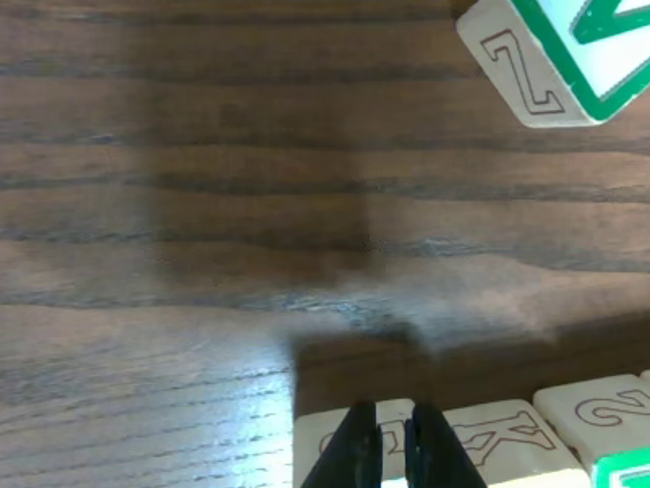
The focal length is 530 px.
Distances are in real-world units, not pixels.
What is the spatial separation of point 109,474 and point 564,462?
0.103 meters

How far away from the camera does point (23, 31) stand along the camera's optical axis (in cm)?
11.0

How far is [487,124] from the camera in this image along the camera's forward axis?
11.7cm

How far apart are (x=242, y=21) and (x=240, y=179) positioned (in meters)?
0.032

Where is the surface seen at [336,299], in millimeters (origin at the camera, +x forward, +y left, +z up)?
(123, -3, -13)

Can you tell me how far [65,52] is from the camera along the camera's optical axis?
0.111 m

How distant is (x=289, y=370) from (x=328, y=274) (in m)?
0.025

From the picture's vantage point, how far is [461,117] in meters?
0.116

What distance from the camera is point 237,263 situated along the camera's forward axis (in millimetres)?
121

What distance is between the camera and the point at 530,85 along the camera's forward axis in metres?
0.098

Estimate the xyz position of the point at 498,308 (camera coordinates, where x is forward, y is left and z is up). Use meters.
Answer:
(0.126, -0.043, -0.016)

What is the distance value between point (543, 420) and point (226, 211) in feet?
0.288

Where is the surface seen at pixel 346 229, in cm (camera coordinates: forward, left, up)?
(12.0, -0.5, 0.3)

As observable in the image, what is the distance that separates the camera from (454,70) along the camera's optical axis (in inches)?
4.51

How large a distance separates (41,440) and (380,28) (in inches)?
4.66

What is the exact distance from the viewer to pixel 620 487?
103 millimetres

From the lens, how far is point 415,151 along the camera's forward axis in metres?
0.118
